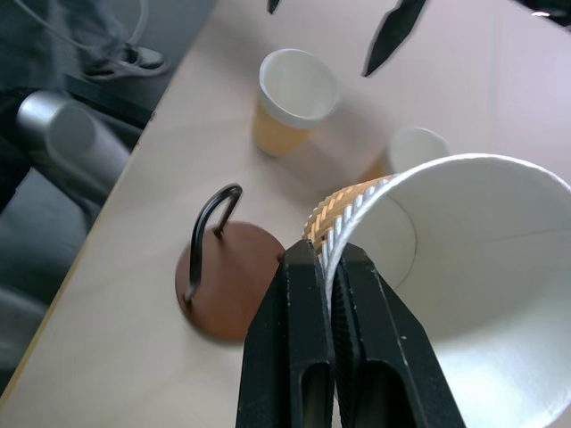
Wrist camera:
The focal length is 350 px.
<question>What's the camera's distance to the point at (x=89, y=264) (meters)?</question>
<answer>roughly 0.29 meters</answer>
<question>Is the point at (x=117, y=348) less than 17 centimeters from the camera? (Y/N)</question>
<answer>N</answer>
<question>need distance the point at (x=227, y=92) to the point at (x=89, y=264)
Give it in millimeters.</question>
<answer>roughly 220 millimeters</answer>
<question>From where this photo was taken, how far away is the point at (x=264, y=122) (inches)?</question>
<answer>roughly 13 inches</answer>
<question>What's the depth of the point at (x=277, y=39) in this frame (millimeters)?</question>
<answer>roughly 416 millimeters</answer>
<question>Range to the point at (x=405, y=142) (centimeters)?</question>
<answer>roughly 32 centimeters</answer>
